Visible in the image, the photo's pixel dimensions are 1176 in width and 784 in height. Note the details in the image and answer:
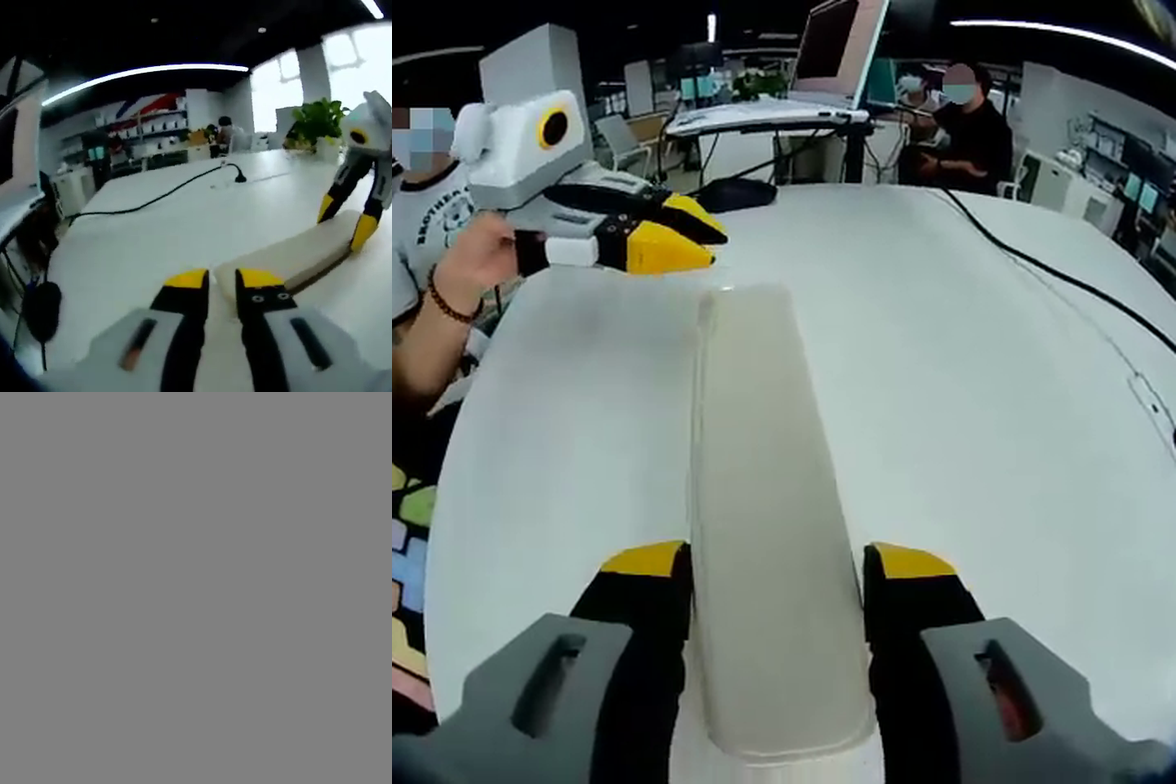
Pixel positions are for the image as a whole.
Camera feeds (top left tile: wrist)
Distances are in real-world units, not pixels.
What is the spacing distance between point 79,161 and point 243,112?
15.199 feet

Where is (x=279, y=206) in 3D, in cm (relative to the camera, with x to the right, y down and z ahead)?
(17.2, 2.3, 32.3)

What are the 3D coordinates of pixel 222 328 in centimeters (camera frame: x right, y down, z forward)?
(1.8, 12.0, 11.9)

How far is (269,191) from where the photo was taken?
0.413m

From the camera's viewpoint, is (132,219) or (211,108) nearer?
(132,219)

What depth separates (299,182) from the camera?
0.442 m

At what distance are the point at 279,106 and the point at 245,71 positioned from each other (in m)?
1.557

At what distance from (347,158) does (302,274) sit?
18.9cm

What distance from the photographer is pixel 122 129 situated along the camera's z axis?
4263 mm

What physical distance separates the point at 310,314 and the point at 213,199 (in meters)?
0.379

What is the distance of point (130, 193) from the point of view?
0.599 m

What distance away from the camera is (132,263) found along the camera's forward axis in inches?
9.05

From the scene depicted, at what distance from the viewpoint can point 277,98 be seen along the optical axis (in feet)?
9.345

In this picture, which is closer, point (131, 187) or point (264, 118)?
point (131, 187)

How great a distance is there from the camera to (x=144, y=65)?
2790 mm

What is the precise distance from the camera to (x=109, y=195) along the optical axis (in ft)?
2.025

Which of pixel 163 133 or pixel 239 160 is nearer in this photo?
pixel 239 160

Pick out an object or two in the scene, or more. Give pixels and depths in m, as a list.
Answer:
- closed cutlery case [305,253]: 0.147 m
